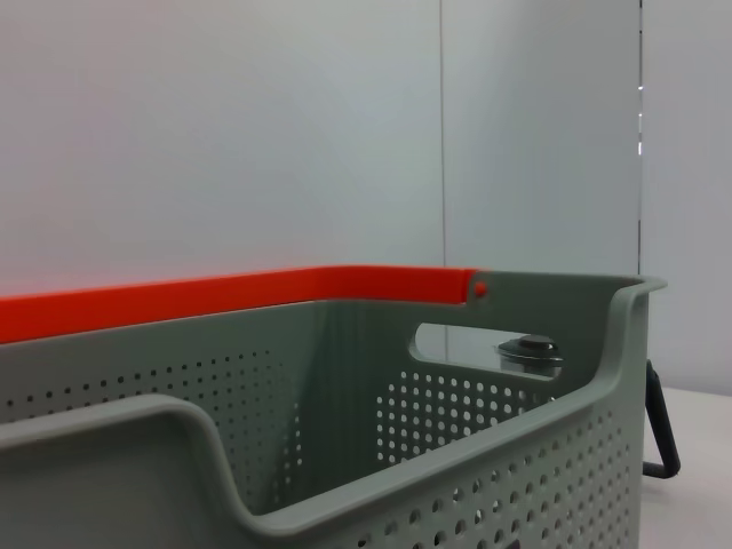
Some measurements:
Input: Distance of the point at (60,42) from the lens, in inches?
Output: Approx. 15.3 in
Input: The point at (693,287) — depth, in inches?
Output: Approx. 34.5 in
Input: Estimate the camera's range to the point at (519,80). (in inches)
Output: Approx. 27.9 in
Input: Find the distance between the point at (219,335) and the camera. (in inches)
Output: Approx. 17.7 in
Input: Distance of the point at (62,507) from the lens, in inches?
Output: Approx. 5.5 in
